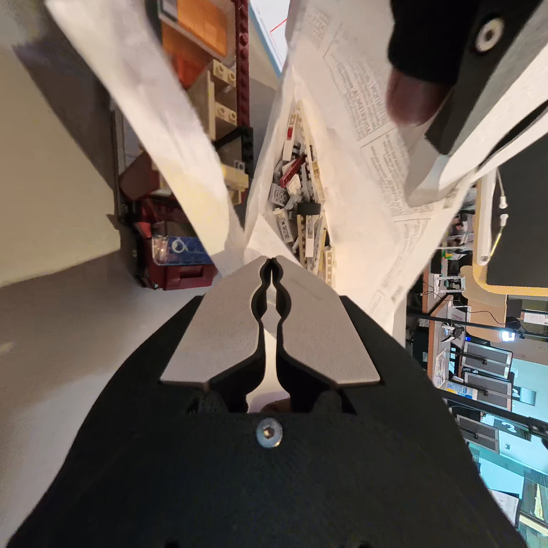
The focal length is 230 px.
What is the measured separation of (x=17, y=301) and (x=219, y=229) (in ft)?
0.374

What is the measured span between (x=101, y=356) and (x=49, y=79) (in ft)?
0.538

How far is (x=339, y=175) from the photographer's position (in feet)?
0.674

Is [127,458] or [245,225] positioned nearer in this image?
[127,458]

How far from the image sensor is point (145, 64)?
0.095 metres

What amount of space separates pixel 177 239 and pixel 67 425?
132mm

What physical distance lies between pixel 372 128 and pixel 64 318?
22.5 centimetres

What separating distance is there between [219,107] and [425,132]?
112mm

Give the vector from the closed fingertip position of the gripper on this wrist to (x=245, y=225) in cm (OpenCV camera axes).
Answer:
(-2.0, -2.7, 2.5)

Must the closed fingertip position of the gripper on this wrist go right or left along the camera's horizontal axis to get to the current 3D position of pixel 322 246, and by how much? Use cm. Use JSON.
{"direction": "right", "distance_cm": 5.6}

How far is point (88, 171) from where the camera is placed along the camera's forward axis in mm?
142

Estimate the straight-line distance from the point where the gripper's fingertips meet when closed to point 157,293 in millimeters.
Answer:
95

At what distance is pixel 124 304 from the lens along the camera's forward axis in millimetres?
159

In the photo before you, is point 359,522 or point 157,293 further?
point 157,293

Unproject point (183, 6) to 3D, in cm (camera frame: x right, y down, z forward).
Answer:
(-5.0, -14.8, 12.7)

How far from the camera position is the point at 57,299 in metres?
0.135

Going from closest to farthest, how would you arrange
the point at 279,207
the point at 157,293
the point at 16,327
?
the point at 16,327 → the point at 157,293 → the point at 279,207

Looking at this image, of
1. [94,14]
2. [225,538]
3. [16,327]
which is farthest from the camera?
[16,327]

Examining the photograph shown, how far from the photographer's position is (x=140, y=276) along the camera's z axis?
0.518 feet

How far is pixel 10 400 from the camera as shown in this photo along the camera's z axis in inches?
4.87

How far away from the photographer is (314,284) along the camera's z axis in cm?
10.3

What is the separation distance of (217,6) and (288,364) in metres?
0.206

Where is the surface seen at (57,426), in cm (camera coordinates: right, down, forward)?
(-12.9, 9.1, 13.7)

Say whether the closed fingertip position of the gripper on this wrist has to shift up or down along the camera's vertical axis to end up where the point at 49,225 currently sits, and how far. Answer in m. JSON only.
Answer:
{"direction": "up", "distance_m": 0.019}

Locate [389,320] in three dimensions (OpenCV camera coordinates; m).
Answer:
(0.240, 0.098, 0.478)

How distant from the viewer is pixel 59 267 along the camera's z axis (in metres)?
0.134

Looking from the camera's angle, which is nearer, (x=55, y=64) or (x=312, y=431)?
(x=312, y=431)
